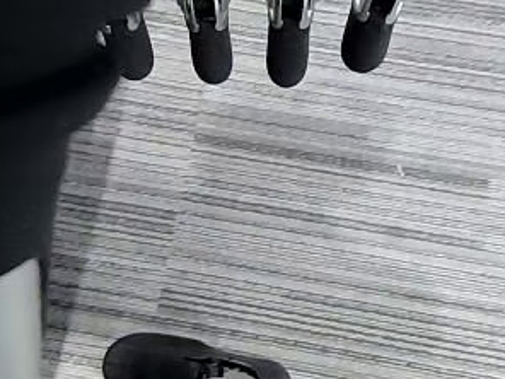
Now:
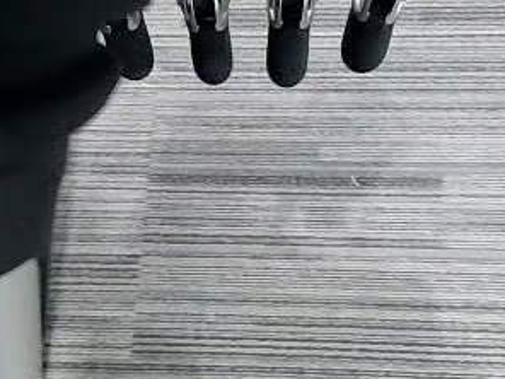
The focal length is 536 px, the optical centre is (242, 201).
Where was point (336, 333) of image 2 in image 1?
[363, 318]
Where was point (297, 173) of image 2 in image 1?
[344, 154]
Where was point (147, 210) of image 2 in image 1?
[189, 169]
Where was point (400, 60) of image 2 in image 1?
[461, 56]
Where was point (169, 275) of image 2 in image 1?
[204, 236]
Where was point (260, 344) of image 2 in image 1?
[285, 316]
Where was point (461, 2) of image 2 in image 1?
out of view
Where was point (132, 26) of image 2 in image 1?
on the gripper
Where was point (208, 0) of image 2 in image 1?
on the gripper
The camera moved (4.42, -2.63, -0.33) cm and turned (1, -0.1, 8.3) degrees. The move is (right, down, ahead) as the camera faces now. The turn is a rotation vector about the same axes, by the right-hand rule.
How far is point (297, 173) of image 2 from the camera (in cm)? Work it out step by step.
Same point in image 1: (344, 154)
Lens distortion: small
With the camera's turn undone = (344, 154) rotated by (-1, 0.1, -8.3) degrees = (338, 149)
Parallax in x = 338 - 297 = 41 px
Pixels from centre = 338 - 242 = 96 px
Depth = (focal length * move right - pixels from centre * move ahead) / parallax = (536 * 4.42 - 96 * (-0.33)) / 41 = (2369.12 - (-31.68)) / 41 = 2400.8 / 41 = 58.6 cm
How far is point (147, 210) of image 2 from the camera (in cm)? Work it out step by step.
Same point in image 1: (189, 169)
Lens distortion: small
With the camera's turn undone = (189, 169) rotated by (-1, 0.1, -8.3) degrees = (187, 186)
Parallax in x = 187 - 147 = 40 px
Pixels from centre = 187 - 242 = -55 px
Depth = (focal length * move right - pixels from centre * move ahead) / parallax = (536 * 4.42 - (-55) * (-0.33)) / 40 = (2369.12 - 18.15) / 40 = 2350.97 / 40 = 58.8 cm
